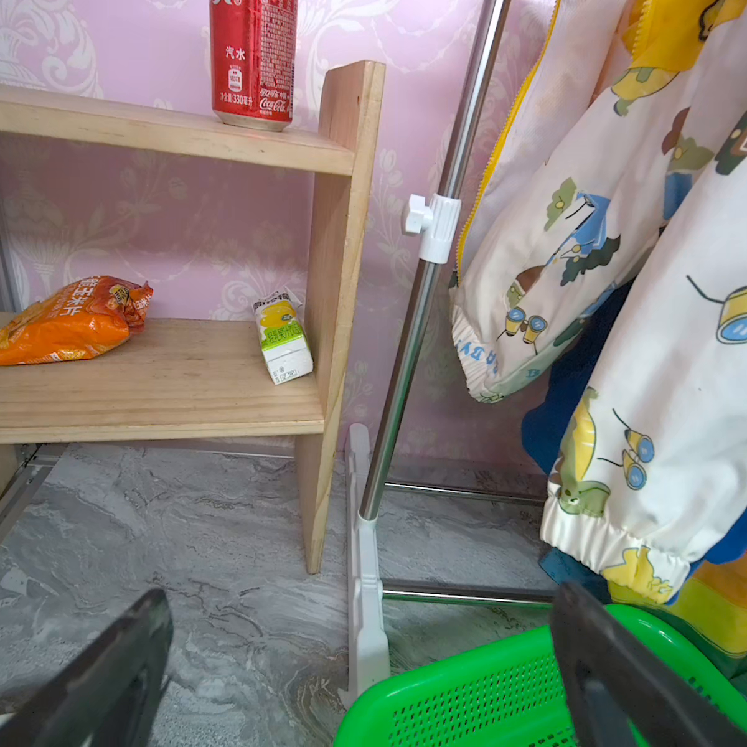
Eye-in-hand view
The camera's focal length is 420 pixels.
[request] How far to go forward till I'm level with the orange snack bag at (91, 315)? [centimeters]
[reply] 30.4
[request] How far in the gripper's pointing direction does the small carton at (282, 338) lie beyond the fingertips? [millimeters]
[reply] 320
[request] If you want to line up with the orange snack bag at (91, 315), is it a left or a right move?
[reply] left
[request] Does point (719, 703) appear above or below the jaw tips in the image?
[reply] below
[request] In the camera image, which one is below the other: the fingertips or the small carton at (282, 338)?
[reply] the fingertips
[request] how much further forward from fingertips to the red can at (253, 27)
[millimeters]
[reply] 310
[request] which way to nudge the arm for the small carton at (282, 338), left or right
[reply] left
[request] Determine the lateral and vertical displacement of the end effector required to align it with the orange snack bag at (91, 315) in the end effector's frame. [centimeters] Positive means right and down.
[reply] (-25.1, 4.7)
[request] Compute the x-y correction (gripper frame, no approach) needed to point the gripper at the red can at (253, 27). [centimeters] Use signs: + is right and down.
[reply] (-7.9, -15.7)
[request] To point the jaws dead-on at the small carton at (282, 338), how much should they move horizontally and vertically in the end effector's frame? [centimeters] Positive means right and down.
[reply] (-7.9, 7.5)
